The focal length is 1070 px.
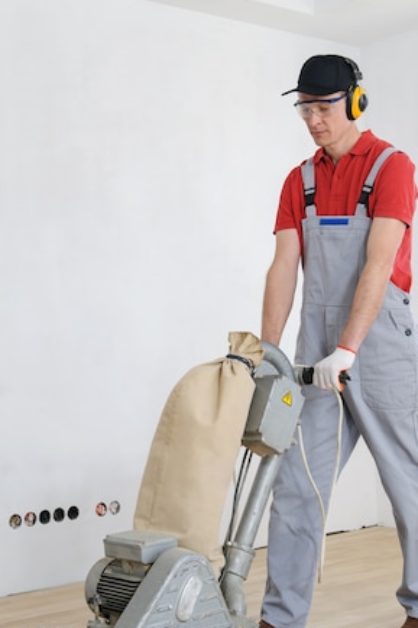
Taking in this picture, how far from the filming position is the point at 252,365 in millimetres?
2417

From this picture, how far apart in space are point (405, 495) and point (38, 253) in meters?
1.62

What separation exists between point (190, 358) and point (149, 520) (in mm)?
1856

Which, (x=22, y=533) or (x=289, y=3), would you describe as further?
(x=289, y=3)

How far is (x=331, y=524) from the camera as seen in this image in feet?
15.0

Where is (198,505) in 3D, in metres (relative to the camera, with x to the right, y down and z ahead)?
(-0.02, 0.41, 2.27)

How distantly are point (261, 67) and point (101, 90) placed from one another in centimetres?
84

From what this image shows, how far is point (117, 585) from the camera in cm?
219

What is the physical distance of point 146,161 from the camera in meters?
4.07

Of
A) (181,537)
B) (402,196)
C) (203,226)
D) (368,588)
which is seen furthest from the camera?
(203,226)

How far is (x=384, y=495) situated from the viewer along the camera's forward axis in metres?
4.76

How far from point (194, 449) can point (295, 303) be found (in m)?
2.34

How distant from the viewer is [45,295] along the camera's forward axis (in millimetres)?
3743

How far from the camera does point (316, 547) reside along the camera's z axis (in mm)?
2791

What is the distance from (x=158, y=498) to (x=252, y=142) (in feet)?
7.92

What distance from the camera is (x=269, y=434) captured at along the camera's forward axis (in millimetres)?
2436

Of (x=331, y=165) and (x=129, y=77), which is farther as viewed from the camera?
(x=129, y=77)

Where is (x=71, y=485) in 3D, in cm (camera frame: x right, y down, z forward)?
(-49, 61, 377)

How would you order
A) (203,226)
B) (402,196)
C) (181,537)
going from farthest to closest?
(203,226), (402,196), (181,537)

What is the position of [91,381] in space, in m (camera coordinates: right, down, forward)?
(-0.42, 0.24, 3.85)

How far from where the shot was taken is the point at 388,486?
2.79 m

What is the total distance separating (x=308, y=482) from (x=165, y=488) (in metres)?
0.62

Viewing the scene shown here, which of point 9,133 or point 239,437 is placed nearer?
point 239,437
